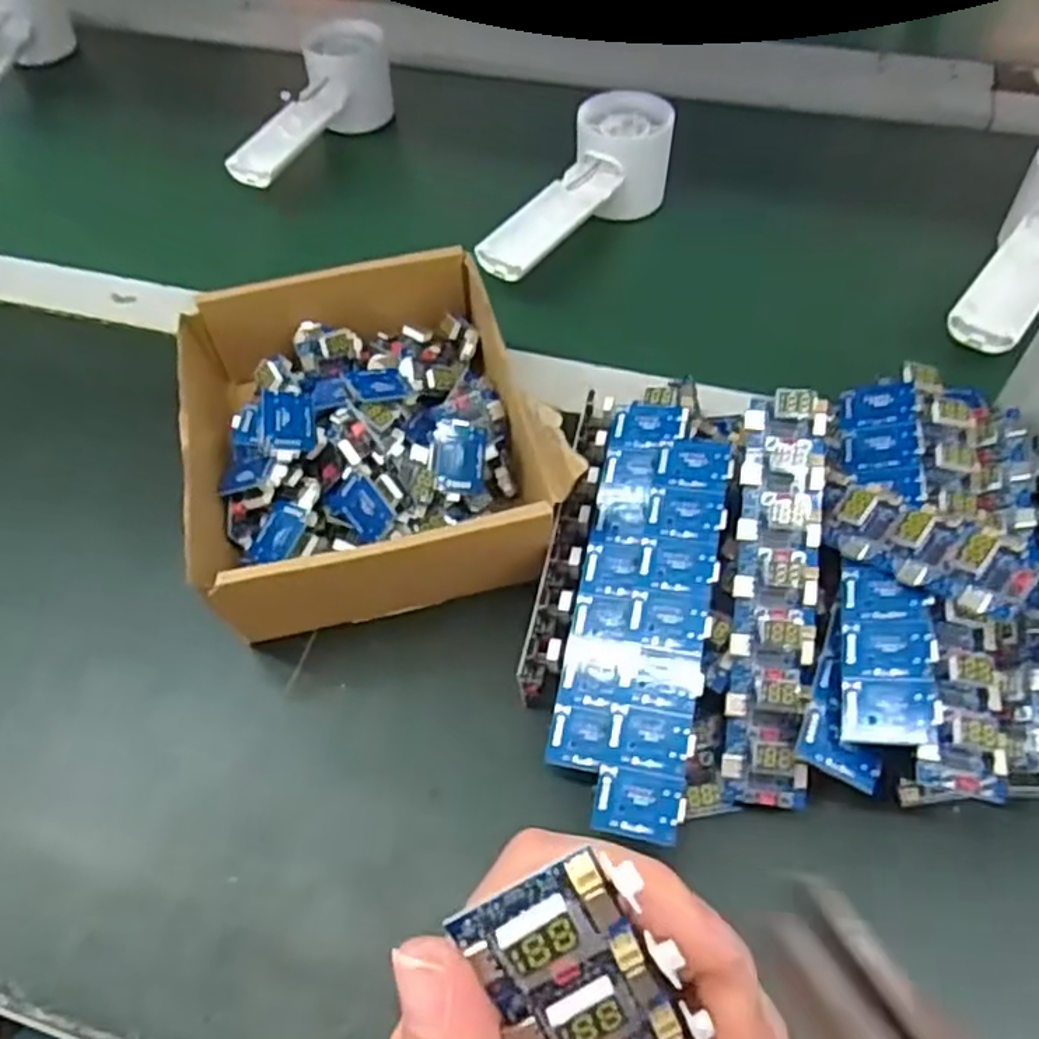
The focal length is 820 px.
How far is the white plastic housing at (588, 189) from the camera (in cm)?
49.3
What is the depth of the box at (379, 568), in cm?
36.7
